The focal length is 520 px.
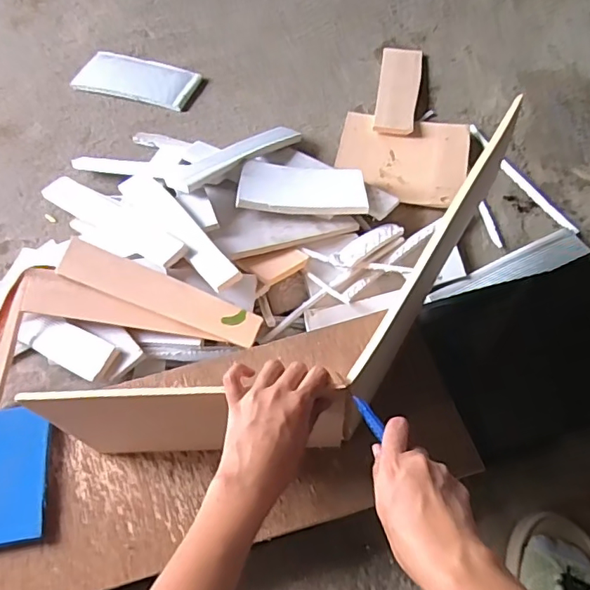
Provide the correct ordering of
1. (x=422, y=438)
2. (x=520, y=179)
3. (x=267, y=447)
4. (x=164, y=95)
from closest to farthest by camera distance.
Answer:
1. (x=267, y=447)
2. (x=422, y=438)
3. (x=520, y=179)
4. (x=164, y=95)

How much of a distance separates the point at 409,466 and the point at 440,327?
13.53 inches

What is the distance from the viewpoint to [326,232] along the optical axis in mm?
797

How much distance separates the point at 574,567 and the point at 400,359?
282mm

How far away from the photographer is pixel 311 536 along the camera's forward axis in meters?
0.617

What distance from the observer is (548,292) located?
2.470 feet

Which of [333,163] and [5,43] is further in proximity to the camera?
[5,43]

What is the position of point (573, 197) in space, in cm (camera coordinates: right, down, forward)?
(47.0, -16.4, 88.5)

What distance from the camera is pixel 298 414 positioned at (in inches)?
16.69

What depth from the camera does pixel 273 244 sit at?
2.536 ft

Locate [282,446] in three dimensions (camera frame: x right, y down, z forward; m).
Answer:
(-0.010, 0.117, 0.406)

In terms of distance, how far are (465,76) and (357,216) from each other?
458mm

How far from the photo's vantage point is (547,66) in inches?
41.70

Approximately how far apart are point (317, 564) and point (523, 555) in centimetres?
22.7

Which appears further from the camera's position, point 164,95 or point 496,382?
point 164,95

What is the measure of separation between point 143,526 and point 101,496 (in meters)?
0.062

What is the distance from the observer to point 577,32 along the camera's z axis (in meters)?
1.122

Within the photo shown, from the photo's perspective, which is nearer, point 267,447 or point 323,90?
point 267,447

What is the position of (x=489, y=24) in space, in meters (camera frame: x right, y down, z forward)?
(0.437, -0.607, 1.176)

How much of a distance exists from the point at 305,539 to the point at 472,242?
511 millimetres

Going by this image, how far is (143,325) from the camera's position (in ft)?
2.348

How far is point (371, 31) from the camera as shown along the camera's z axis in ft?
3.801

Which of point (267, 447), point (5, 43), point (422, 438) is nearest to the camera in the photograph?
point (267, 447)
